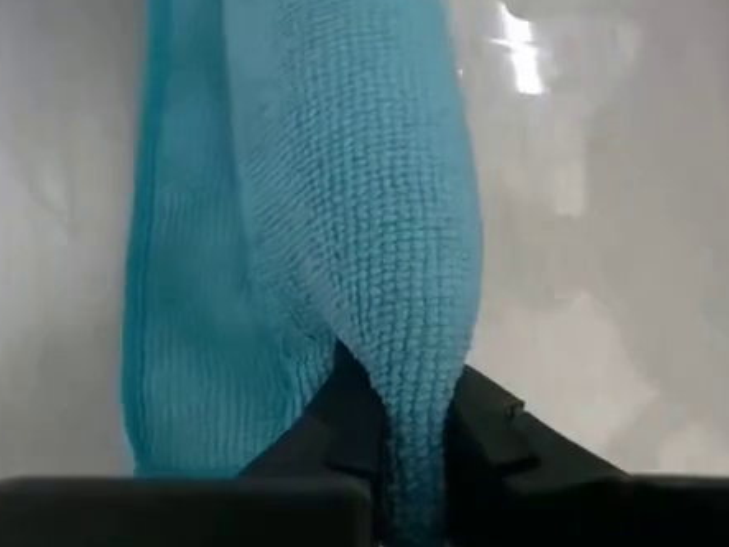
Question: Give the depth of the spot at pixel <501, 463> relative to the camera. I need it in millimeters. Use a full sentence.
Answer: Seen from the camera, the spot at pixel <501, 463> lies at a depth of 61mm.

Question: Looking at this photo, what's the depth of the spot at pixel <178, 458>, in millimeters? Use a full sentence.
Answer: The distance between the camera and the spot at pixel <178, 458> comes out to 120mm.

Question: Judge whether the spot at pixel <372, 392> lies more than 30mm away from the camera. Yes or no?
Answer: Yes.

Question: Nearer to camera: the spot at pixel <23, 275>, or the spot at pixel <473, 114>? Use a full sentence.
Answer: Between the spot at pixel <23, 275> and the spot at pixel <473, 114>, the lens is nearest to the spot at pixel <23, 275>.

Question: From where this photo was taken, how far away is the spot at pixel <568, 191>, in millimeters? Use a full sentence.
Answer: The range from the camera to the spot at pixel <568, 191> is 201mm.

